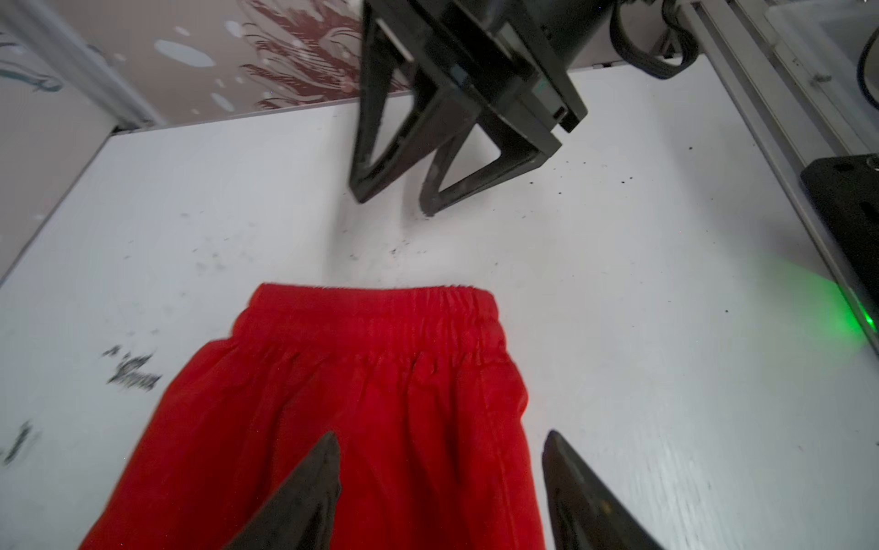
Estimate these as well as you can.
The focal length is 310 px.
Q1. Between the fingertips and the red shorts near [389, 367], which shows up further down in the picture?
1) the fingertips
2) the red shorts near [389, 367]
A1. 1) the fingertips

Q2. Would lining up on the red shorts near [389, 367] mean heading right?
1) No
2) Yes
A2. 1) No

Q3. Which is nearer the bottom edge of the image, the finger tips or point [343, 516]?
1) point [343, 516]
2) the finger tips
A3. 1) point [343, 516]

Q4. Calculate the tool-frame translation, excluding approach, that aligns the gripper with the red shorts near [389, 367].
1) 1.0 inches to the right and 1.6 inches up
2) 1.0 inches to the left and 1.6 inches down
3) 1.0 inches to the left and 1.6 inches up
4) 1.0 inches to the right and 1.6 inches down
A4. 2) 1.0 inches to the left and 1.6 inches down

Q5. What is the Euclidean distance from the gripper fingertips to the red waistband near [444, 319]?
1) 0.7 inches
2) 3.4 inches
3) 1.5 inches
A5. 2) 3.4 inches

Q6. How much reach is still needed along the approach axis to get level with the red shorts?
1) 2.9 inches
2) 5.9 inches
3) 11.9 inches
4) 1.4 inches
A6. 1) 2.9 inches

